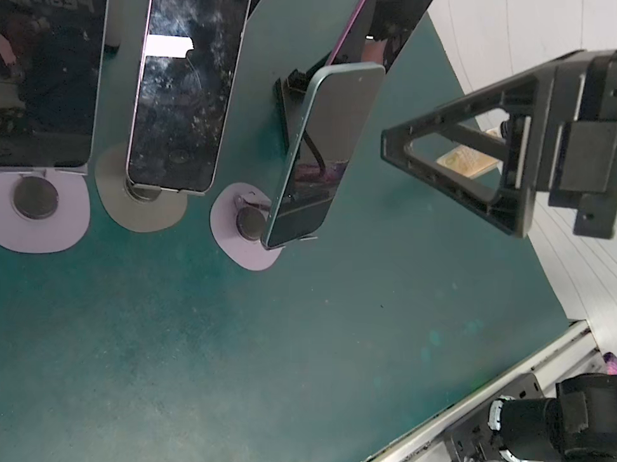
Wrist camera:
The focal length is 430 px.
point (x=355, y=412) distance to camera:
17 inches.
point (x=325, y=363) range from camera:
17 inches.
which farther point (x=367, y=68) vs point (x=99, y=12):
Point (x=367, y=68).
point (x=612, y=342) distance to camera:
30 inches.
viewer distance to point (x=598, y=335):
30 inches.
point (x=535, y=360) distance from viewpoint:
26 inches.
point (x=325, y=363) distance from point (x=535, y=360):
14 inches.
